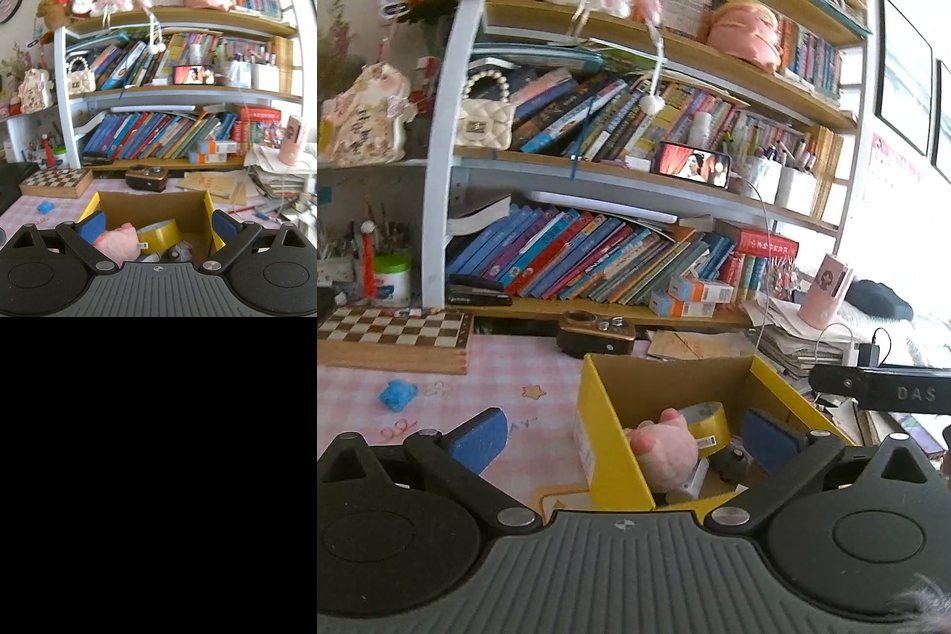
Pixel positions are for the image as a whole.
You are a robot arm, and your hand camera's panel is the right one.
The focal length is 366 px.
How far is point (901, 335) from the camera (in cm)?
120.8
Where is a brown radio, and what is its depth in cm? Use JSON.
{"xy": [596, 334], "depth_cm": 61.2}
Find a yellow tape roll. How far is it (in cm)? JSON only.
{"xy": [705, 421], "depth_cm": 38.1}
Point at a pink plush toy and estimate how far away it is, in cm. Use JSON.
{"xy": [667, 451], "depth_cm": 32.2}
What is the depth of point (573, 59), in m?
0.507
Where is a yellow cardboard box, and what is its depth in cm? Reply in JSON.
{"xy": [611, 440], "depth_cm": 29.9}
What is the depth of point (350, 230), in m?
0.662
